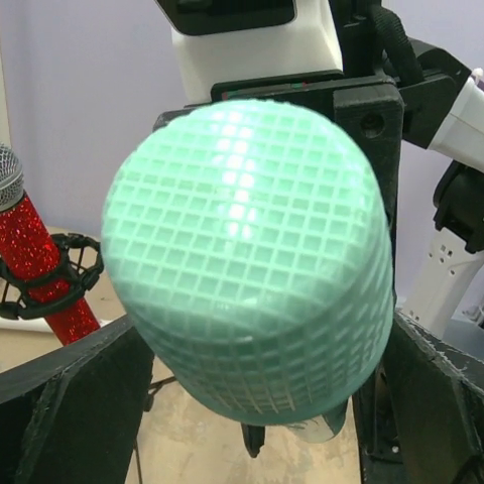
(1) Robot, how far are your fingertips from the red glitter microphone @ (25,247)? Answer in mm.
Solution: Approximately 278 mm
